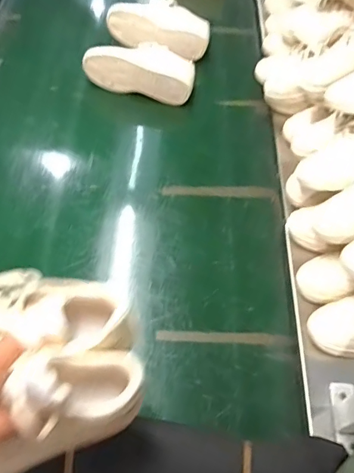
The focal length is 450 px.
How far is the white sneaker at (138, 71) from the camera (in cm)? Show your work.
Edge pixels: (83, 55), (194, 81)
Actual size across the view ≈ 28.7 cm
Apparent size = √((194 − 83)² + (81 − 55)²) = 114 px
Depth = focal length × actual size / apparent size = 450 × 28.7 / 114 = 113.3 cm
